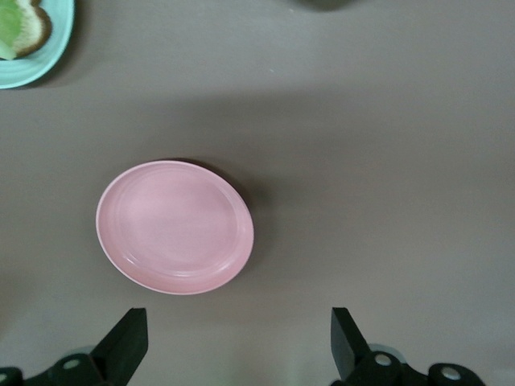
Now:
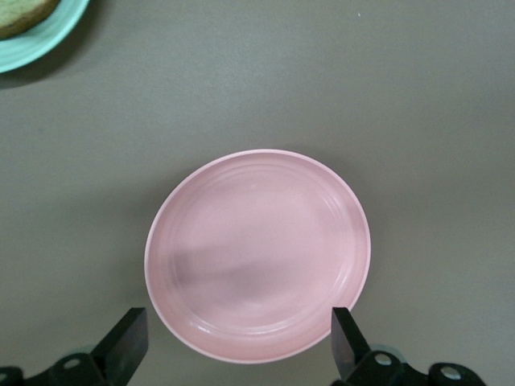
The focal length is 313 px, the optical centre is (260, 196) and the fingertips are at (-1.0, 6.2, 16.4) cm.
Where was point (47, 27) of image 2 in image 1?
[40, 54]
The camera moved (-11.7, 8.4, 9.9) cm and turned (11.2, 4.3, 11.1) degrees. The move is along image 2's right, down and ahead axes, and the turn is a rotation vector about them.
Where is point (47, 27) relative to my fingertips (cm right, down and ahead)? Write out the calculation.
Same point in image 1: (40, 54)
Lens distortion: small
Without the rotation = (40, 54) rotated by (-11.2, -4.3, -11.1) degrees = (-1, 162)
Shift in y = 162 - 27 = 135 px
Pixels from centre = 162 - 196 = -34 px
Depth = (focal length × move down - pixels from centre × move ahead) / shift = (313 × 8.4 - (-34) × 9.9) / 135 = (2629.2 - (-336.6)) / 135 = 2965.8 / 135 = 22.0 cm
Right of the camera ≈ -15.1 cm
Down from the camera ≈ -12.0 cm
From the fingertips = (right, down, depth) - fingertips = (-15.1, -12.0, 22.0) - (-1.0, 6.2, 16.4) = (-14.1, -18.2, 5.6) cm
Between the fingers? no
